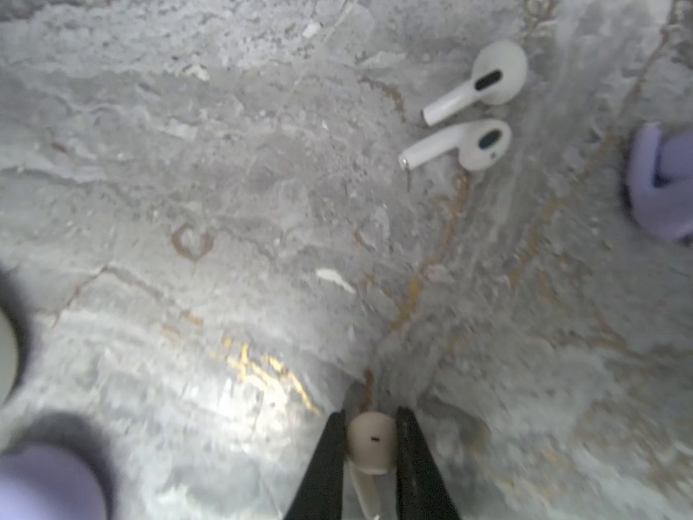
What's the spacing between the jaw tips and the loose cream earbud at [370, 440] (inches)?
It's 0.6 in.
